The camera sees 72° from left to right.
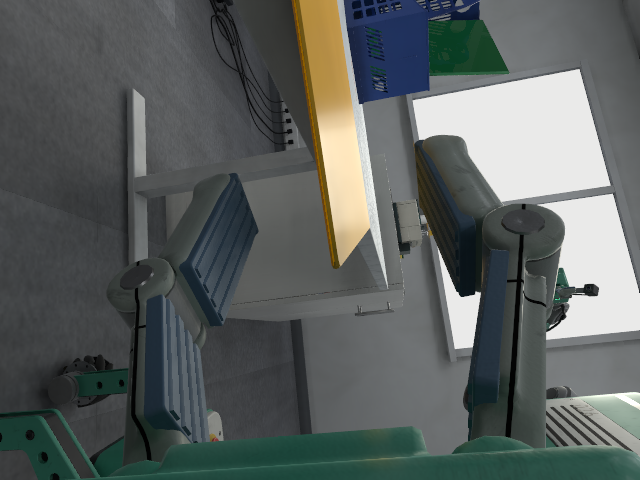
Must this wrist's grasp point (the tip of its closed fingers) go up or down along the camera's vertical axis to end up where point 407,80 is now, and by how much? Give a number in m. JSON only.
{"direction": "up", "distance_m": 0.308}

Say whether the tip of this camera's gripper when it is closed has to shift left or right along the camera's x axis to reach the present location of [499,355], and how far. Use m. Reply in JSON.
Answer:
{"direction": "right", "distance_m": 0.024}

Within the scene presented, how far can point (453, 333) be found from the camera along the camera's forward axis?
9.682 ft

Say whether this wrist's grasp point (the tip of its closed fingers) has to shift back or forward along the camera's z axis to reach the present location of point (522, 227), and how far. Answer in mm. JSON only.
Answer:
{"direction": "back", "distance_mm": 43}

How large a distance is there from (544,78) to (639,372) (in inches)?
82.03

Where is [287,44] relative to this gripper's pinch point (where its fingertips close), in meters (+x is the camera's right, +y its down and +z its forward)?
(-0.016, -0.072, 0.055)

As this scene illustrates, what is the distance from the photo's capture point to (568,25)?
3244 mm

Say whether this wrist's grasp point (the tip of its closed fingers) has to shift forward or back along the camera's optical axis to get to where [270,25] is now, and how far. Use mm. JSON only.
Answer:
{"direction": "forward", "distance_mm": 43}

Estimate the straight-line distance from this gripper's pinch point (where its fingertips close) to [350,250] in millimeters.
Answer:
47

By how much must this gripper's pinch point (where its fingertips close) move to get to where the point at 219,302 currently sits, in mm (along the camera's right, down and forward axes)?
(-29, 26, -14)

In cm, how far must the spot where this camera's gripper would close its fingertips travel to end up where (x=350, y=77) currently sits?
51.0

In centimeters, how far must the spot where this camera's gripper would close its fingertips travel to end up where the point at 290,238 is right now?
135.4

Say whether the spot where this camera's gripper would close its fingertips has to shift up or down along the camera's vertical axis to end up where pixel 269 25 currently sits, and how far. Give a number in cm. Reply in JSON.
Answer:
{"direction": "up", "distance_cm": 7.4}

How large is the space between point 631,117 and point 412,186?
155.8 centimetres

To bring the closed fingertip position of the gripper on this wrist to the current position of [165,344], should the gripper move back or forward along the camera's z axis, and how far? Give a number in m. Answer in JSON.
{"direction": "back", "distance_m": 0.044}

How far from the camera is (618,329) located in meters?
2.781

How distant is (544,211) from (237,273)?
0.079 metres

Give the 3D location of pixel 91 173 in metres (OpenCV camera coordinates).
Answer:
(-0.626, -0.182, 1.200)

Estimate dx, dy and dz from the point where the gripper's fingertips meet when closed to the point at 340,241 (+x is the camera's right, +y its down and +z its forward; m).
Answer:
(0.004, 0.010, 0.012)

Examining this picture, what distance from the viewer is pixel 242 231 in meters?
0.130
